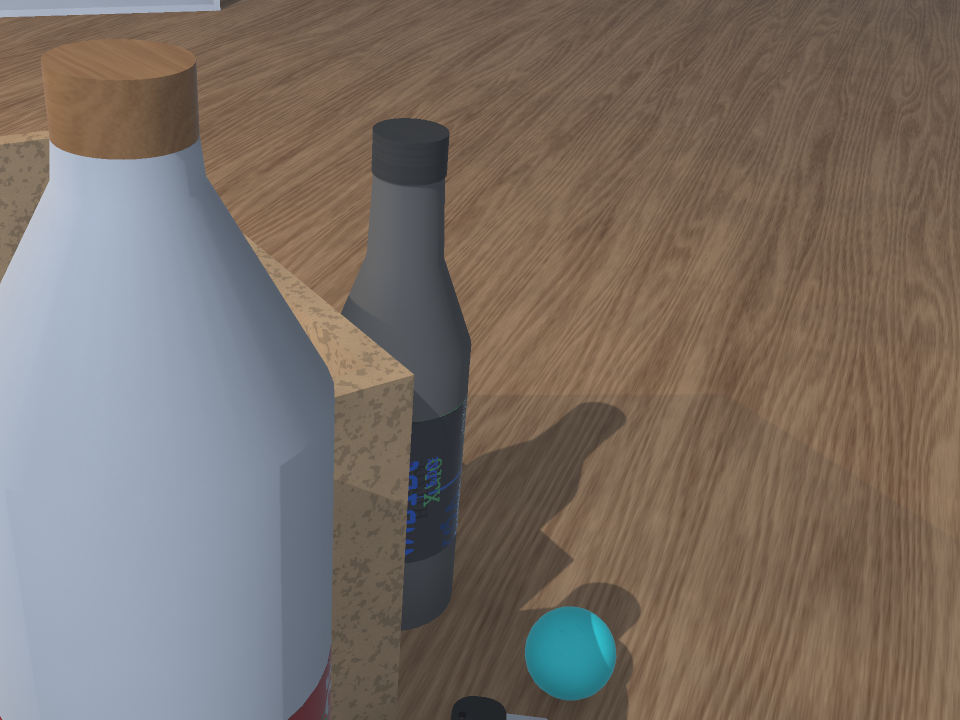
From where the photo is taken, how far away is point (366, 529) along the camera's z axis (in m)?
0.436

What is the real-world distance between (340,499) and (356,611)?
0.057 meters

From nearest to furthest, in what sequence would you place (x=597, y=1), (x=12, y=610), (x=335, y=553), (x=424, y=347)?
(x=12, y=610)
(x=335, y=553)
(x=424, y=347)
(x=597, y=1)

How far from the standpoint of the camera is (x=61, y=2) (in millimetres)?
1481

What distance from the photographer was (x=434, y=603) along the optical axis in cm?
54.9

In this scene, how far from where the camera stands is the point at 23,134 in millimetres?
597

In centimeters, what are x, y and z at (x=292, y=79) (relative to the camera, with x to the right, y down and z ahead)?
(-20.6, -30.9, 129.3)

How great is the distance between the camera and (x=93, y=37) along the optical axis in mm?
1382

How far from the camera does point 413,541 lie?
521 millimetres

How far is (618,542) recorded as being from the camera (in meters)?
0.616

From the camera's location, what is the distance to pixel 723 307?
87.1 centimetres

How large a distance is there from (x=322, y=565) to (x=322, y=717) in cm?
5.3

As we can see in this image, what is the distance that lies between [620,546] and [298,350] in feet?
1.239

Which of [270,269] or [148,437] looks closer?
[148,437]

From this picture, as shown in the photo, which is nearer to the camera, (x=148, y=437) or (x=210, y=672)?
(x=148, y=437)

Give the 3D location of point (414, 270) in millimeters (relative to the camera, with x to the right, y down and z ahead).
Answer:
(-26, -36, 471)

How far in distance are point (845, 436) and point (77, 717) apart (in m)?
0.558
